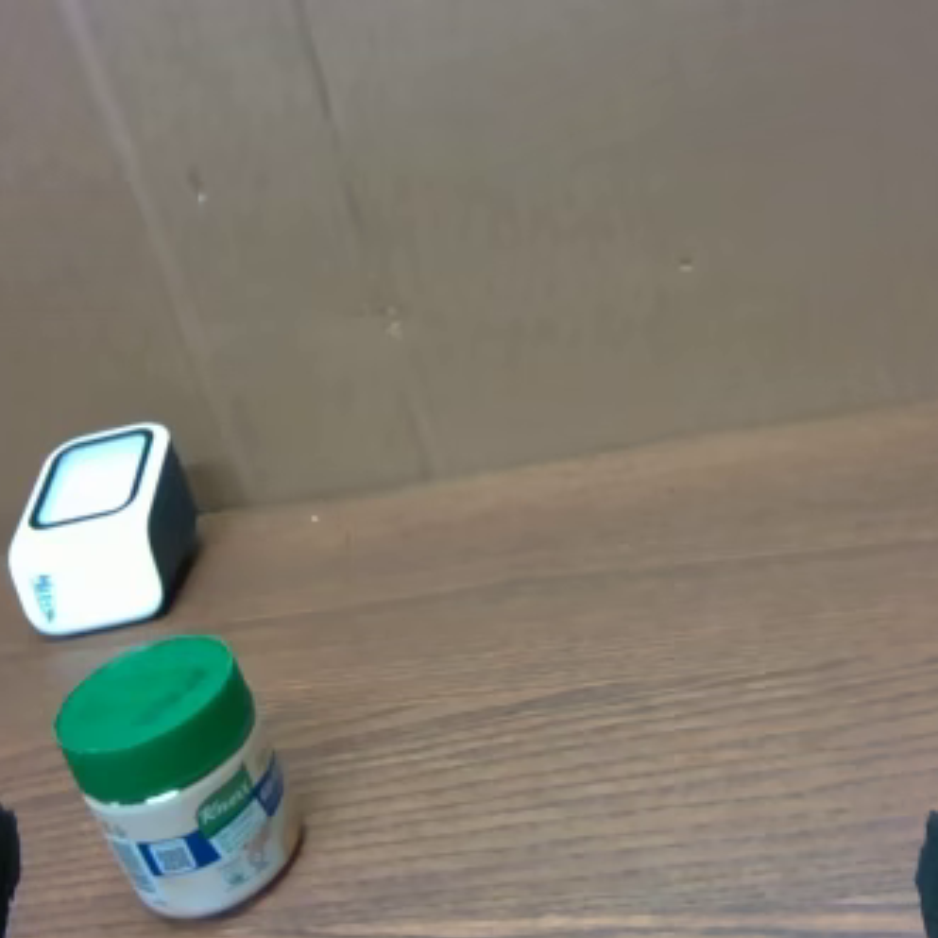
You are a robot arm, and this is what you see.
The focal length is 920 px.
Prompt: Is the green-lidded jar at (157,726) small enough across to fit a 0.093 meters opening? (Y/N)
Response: Y

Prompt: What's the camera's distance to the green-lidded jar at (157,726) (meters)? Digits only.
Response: 0.31

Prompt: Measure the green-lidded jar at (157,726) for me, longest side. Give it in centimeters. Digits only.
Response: 10

